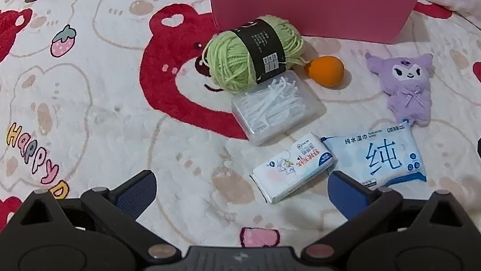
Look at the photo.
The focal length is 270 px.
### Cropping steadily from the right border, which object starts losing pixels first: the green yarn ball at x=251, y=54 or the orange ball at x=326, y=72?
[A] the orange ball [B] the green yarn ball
[A]

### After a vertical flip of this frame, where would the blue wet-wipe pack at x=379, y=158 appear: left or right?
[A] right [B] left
[A]

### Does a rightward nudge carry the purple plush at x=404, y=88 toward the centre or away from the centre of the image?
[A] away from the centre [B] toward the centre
[A]

